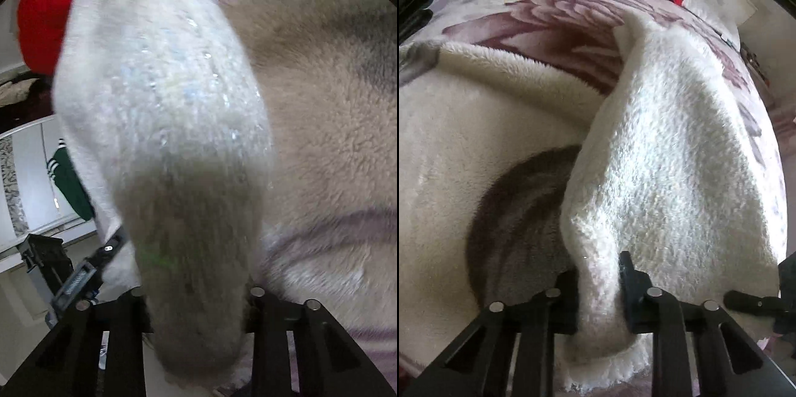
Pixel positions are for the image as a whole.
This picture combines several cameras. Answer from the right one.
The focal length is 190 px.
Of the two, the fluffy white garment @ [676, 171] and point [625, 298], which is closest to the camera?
Point [625, 298] is closest.
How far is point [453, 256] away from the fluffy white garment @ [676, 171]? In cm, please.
roughly 17.9 cm
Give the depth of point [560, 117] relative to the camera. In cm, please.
Roughly 14.8 cm from the viewpoint.
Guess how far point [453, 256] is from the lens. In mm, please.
Roughly 99 mm from the viewpoint.
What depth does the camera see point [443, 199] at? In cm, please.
The depth is 10.5 cm.
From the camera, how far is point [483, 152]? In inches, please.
About 4.8 in from the camera.
